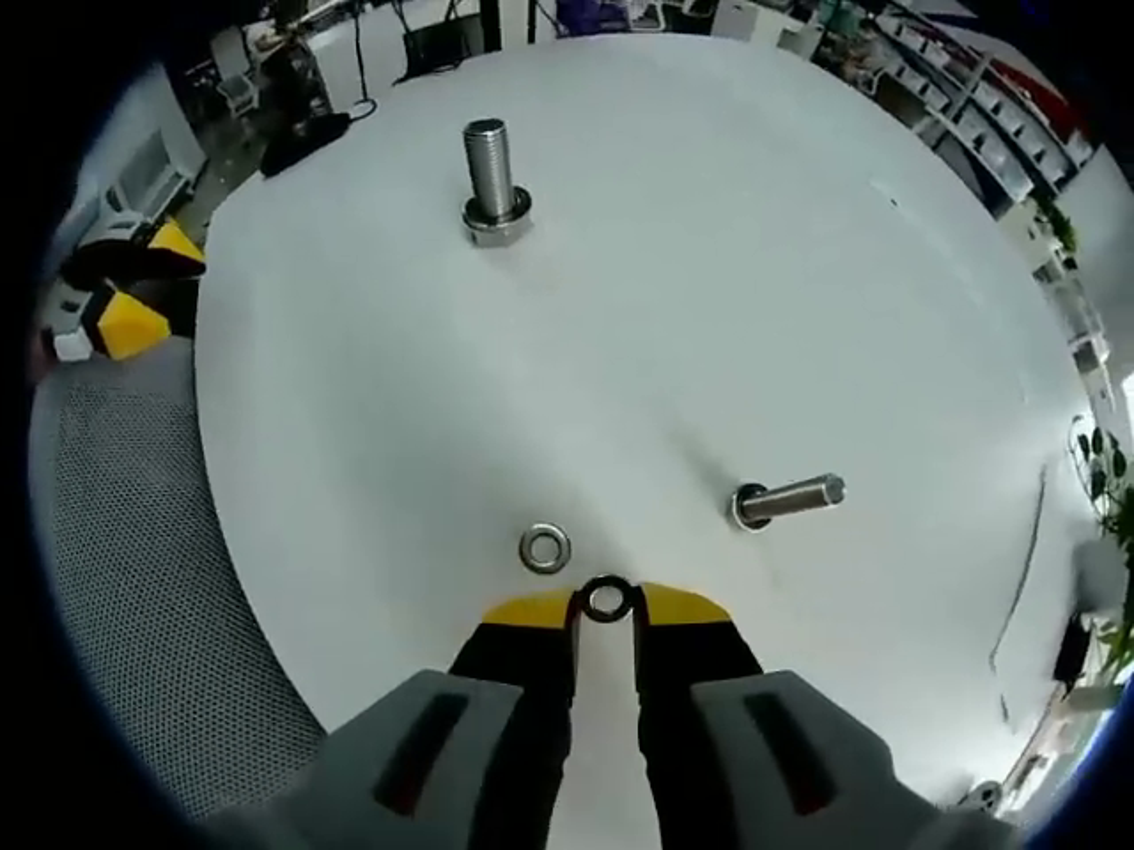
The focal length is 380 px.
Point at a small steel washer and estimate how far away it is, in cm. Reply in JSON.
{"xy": [541, 532], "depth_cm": 13.9}
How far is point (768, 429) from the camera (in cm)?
15.7
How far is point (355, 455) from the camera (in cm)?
14.2
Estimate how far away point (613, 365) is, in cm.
16.2
